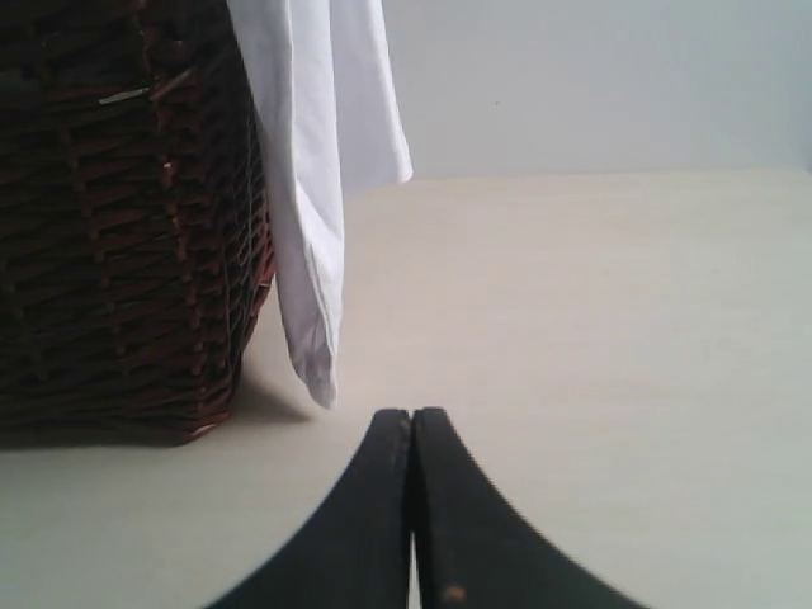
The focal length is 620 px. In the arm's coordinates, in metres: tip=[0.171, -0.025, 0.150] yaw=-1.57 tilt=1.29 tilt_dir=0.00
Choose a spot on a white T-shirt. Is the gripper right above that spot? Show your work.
White T-shirt: pixel (311, 215)
Going straight down, the gripper lands: below the image
Gap right in the image ≈ -0.046 m
Gap up in the image ≈ 0.192 m
Image right, in the arm's axes = (cos(yaw), sin(yaw)) = (cos(-1.57), sin(-1.57)) = (0.001, -1.000)
Image up, in the arm's axes = (-sin(yaw), cos(yaw)) = (1.000, 0.001)
Move = gap right × image right + gap up × image up = -0.046 × (0.001, -1.000) + 0.192 × (1.000, 0.001) = (0.192, 0.046) m
Target = tip + move = (0.171, -0.025) + (0.192, 0.046) = (0.363, 0.021) m
Distance to move = √(0.192² + 0.046²) = 0.197 m
Lined up (within 0.02 m)? 0.197 ≥ 0.02, so no
